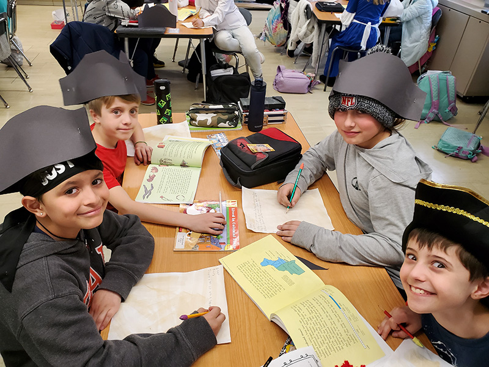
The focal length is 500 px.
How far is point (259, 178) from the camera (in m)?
1.583
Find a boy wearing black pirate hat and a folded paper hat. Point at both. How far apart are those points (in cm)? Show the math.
Boy wearing black pirate hat: pixel (365, 166), depth ≈ 143.8 cm
Folded paper hat: pixel (382, 84), depth ≈ 133.7 cm
Difference in the image plane ≈ 21.6 cm
Depth difference = 143.8 - 133.7 = 10.1 cm
Total distance = sqrt(difference in the image plane^2 + depth difference^2) = sqrt(21.6^2 + 10.1^2) = 23.8 cm
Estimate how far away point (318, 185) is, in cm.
165.7
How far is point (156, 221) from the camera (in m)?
1.415
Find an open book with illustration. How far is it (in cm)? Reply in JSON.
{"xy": [173, 171], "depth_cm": 165.0}
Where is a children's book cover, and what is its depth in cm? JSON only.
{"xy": [206, 238], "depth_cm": 137.6}
